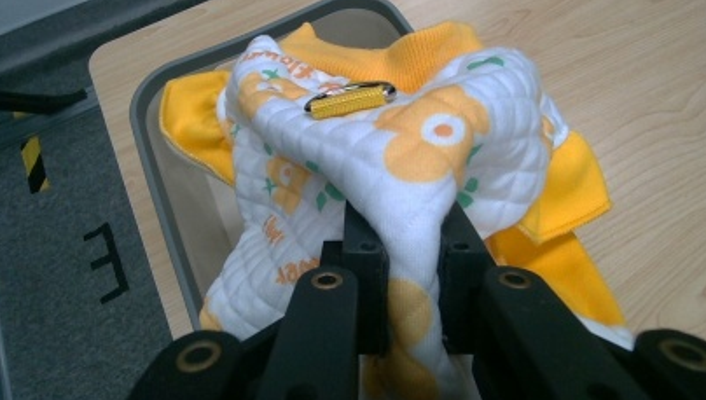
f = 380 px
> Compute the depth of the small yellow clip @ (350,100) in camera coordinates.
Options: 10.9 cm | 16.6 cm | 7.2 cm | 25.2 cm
10.9 cm
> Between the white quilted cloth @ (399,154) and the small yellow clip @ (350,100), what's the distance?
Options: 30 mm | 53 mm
30 mm
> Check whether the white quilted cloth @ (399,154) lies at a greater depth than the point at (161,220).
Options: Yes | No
No
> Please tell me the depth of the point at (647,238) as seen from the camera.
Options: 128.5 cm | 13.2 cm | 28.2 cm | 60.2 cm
28.2 cm
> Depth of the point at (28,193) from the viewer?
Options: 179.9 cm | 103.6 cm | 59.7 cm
103.6 cm
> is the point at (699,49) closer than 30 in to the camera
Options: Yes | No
Yes
